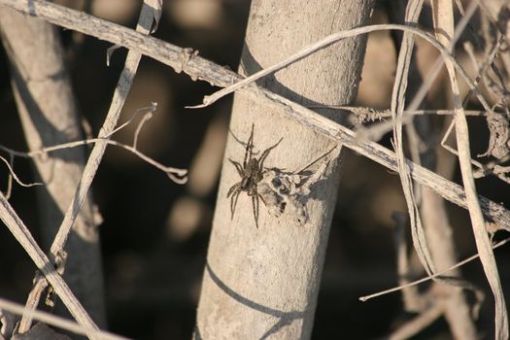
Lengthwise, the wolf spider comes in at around 0.030 meters.
